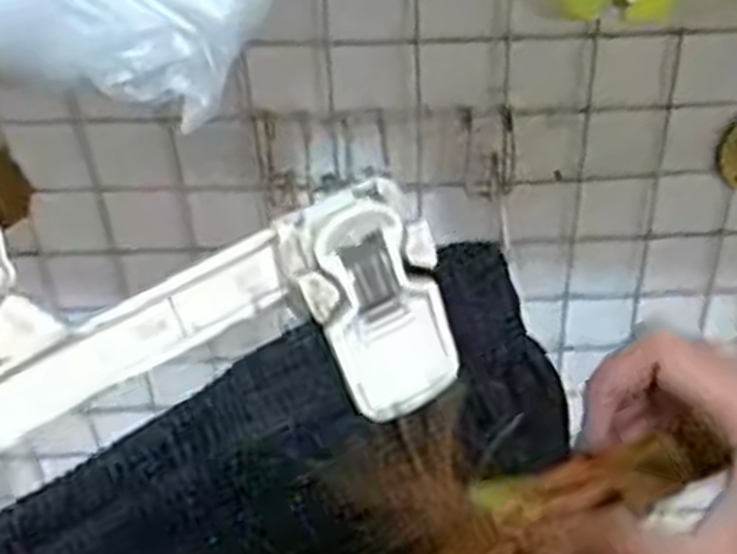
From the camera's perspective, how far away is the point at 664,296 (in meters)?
0.744

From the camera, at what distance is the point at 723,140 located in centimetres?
66.9

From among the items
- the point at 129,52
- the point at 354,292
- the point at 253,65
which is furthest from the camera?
the point at 253,65

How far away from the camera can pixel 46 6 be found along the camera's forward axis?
0.381 metres

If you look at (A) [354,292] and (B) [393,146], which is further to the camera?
(B) [393,146]

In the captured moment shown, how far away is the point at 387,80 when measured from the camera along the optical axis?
625 millimetres

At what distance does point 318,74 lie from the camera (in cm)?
62.2

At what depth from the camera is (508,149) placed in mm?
656

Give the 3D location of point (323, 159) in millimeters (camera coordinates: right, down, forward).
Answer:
(-27, -72, 661)

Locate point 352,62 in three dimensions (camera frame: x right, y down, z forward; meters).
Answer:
(-0.009, -0.124, 0.618)

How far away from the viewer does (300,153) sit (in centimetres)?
65.8

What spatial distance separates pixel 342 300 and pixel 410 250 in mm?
23

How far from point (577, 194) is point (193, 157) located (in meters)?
0.242

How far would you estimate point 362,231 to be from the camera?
0.287 metres

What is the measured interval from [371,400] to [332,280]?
0.116 ft

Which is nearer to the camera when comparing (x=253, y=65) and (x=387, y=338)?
(x=387, y=338)

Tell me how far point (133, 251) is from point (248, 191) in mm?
93

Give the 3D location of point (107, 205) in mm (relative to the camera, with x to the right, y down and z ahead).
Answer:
(-164, -46, 690)

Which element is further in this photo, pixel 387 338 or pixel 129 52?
pixel 129 52

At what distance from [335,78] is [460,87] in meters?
0.073

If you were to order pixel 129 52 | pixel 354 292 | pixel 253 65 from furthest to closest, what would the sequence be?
pixel 253 65
pixel 129 52
pixel 354 292

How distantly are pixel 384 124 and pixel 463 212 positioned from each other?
8.1 centimetres

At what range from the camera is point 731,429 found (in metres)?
0.344
